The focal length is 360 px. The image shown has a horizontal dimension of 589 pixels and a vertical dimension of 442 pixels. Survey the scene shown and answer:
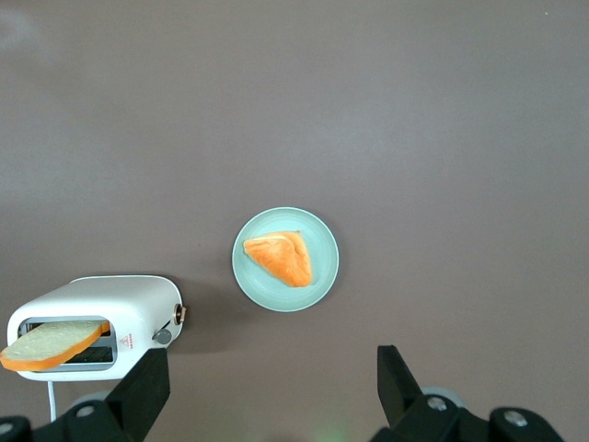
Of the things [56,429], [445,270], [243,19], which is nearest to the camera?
[56,429]

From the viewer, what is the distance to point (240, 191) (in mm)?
676

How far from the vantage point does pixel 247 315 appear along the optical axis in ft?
2.302

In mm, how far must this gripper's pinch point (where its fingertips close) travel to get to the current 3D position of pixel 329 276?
531

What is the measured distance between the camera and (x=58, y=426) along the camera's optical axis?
0.089 meters

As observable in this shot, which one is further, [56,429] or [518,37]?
[518,37]

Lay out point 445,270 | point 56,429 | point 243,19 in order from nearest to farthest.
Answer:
point 56,429 → point 243,19 → point 445,270

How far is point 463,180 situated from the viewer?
0.674 meters

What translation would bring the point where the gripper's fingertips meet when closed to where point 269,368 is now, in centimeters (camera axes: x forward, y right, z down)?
(55.9, -4.9, 24.3)

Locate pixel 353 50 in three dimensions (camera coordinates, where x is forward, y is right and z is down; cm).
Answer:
(64.9, 10.2, -31.6)

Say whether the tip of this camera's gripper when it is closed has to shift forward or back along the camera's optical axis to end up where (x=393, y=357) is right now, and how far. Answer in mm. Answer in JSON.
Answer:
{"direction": "back", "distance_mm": 29}

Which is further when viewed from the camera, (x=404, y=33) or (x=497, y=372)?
(x=497, y=372)

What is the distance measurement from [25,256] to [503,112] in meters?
0.963

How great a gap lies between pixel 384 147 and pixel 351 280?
262mm

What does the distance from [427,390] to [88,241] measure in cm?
73.8

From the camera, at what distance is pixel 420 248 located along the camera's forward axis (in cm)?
68.6

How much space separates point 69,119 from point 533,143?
87.9cm

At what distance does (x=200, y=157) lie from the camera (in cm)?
66.9

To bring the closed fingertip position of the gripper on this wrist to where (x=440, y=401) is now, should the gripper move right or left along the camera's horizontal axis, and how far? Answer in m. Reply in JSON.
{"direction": "right", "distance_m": 0.048}

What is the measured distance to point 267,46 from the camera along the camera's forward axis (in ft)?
2.128

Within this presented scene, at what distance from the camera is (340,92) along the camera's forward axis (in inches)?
25.87

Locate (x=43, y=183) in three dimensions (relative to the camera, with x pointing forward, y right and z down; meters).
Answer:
(0.676, -0.490, -0.074)

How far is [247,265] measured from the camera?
683 millimetres

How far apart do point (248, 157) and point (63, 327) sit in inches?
16.15

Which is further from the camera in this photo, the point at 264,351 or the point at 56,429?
the point at 264,351

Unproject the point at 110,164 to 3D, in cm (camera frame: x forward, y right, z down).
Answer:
(67.2, -35.7, -11.0)

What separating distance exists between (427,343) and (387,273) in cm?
16.6
